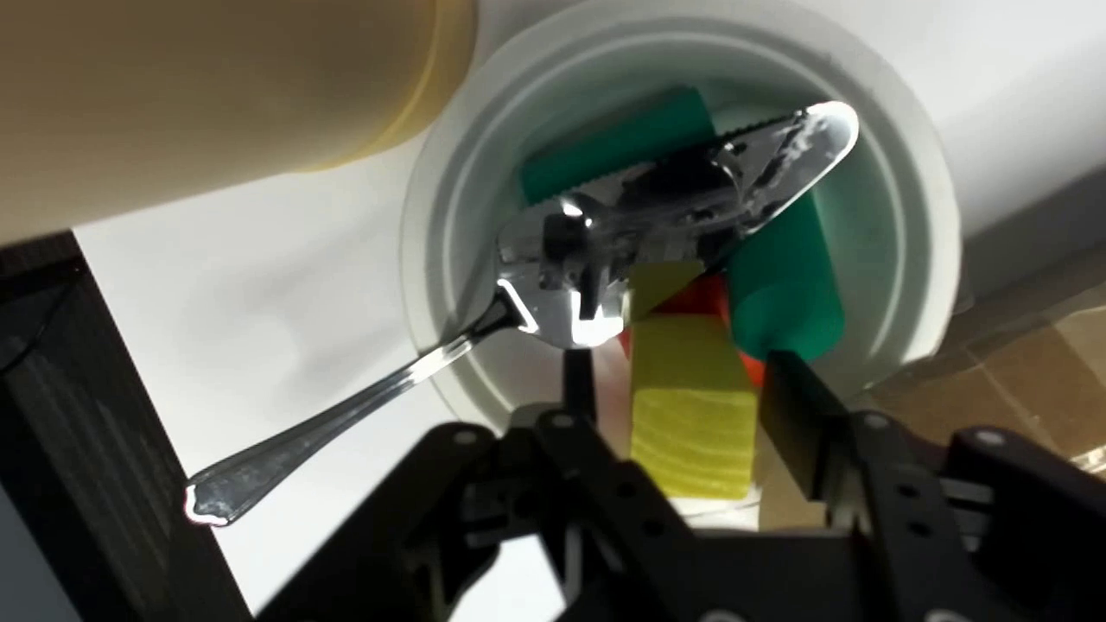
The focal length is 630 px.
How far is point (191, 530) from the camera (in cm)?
141.7
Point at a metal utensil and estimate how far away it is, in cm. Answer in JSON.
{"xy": [577, 240], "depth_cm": 18.4}
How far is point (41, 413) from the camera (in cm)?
134.6
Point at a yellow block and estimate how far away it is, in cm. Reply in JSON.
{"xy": [693, 433], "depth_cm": 14.9}
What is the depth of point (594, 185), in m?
0.180
